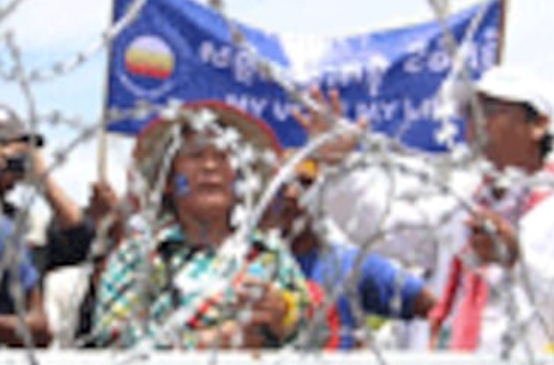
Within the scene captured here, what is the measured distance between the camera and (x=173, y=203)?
157 inches

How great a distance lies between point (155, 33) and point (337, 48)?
1.25 metres

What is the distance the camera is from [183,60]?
733 cm

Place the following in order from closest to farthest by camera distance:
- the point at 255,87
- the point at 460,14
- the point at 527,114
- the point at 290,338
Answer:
the point at 290,338, the point at 527,114, the point at 255,87, the point at 460,14

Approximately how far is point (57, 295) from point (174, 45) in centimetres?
223

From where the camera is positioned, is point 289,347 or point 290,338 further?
point 290,338

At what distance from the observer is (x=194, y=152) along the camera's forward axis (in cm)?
378

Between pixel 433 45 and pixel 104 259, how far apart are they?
3905mm

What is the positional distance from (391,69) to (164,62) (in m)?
1.27

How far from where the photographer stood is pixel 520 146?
13.8ft

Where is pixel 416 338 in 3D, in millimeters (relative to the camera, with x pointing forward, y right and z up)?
(4980, 476, -534)

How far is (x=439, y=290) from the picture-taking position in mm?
4537

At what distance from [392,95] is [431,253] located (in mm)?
3137

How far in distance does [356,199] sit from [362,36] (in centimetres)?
374

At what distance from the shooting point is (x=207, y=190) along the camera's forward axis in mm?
3792

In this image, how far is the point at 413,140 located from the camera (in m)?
7.39

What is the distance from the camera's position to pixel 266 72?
2.13 meters

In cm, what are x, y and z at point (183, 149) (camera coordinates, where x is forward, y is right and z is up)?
(380, -24, 9)

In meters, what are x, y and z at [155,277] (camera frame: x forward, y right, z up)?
(3.51, -0.30, -0.23)

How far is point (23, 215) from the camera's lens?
196cm

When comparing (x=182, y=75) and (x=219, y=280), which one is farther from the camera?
(x=182, y=75)

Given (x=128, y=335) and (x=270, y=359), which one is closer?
(x=270, y=359)

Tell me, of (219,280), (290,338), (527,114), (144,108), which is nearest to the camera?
(144,108)
